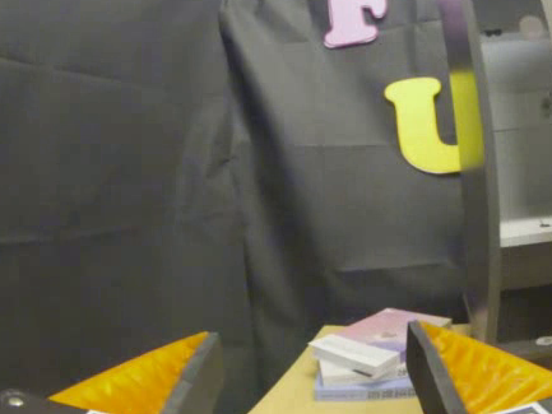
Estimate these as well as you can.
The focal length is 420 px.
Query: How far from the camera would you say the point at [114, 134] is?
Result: 0.897 m
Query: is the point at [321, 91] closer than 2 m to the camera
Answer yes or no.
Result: yes
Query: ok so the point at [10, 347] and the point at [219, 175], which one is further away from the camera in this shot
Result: the point at [219, 175]
